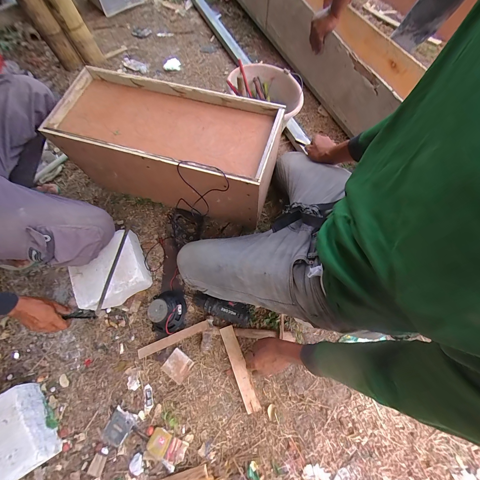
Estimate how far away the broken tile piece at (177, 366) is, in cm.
70.7
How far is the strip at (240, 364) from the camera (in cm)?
67.6
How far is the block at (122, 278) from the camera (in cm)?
77.0
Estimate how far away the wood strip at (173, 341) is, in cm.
72.1
